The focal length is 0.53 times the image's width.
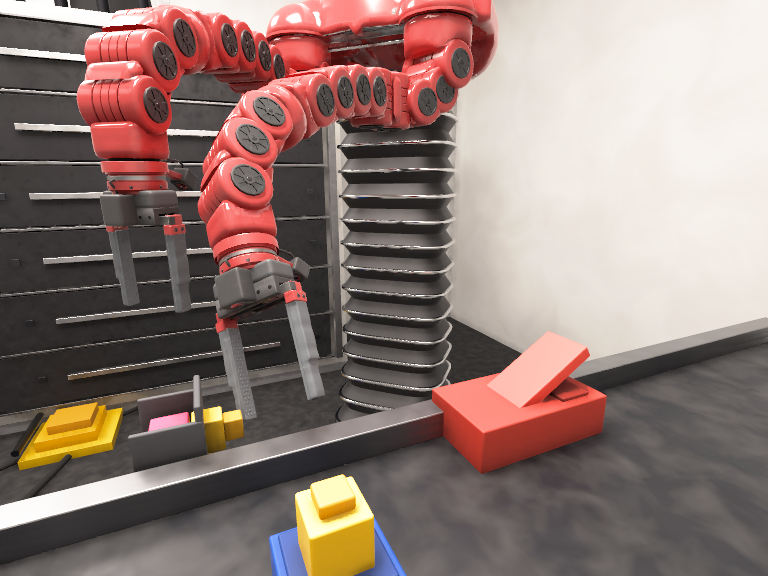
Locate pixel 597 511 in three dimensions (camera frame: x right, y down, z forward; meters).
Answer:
(0.176, 0.184, 0.343)

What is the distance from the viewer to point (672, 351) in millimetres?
587

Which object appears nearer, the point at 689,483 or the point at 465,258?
the point at 689,483

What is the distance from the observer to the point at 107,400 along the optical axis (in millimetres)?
2106

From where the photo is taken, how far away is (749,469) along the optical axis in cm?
39.1

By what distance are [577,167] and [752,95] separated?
0.79m

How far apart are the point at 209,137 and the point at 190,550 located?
202.5 cm

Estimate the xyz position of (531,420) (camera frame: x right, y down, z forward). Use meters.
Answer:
(0.141, 0.127, 0.398)

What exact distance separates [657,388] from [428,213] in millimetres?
721

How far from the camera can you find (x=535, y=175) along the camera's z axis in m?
2.55

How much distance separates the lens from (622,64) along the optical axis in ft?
6.47

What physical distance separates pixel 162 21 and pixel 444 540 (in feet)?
2.02

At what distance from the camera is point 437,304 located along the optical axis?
4.021 ft

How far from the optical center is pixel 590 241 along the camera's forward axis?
2.24 m

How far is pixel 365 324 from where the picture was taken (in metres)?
1.28

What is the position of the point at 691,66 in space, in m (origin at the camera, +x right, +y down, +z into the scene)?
(1.264, -0.910, 1.709)

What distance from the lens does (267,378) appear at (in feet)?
7.97

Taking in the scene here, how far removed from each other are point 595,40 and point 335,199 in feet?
5.06

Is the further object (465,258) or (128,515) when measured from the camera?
(465,258)

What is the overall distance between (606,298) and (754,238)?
0.70 m

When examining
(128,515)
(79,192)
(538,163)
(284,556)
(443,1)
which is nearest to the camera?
(284,556)

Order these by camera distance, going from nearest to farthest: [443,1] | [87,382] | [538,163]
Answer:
1. [443,1]
2. [87,382]
3. [538,163]
